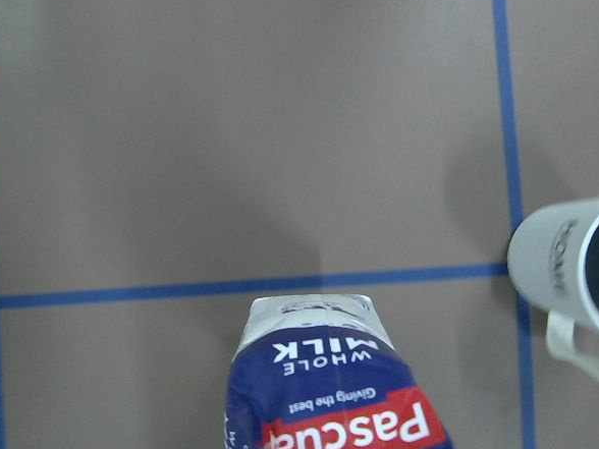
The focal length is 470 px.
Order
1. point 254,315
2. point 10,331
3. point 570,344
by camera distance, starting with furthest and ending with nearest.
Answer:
point 10,331 > point 570,344 > point 254,315

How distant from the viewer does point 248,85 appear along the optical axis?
1.175 ft

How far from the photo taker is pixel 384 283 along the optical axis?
35.6 centimetres

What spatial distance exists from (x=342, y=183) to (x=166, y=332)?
0.17 meters

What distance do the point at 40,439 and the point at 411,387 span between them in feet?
1.10

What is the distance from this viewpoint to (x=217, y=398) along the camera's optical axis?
35.5 centimetres

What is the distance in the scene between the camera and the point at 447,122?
357 mm

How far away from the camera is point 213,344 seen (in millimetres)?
356

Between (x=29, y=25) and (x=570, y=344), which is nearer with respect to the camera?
(x=570, y=344)

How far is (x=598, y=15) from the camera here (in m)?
0.36

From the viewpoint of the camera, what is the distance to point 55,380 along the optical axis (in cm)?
35.6

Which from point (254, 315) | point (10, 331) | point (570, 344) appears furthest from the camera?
point (10, 331)

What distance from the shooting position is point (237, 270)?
0.36m

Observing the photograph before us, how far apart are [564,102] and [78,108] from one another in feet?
1.20

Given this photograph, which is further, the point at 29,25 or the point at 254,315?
the point at 29,25

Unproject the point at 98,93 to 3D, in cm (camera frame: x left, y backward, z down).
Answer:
(15.2, -35.9, -10.0)

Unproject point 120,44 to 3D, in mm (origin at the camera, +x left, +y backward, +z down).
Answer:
(135, -359, -136)

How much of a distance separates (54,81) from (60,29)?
4.1 cm

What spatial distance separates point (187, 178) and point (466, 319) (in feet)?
0.77

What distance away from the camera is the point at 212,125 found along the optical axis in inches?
14.10

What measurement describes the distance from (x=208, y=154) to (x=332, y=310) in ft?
0.63

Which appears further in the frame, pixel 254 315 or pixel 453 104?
pixel 453 104

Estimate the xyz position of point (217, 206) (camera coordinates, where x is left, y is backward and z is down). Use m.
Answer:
(0.062, -0.357, -0.014)
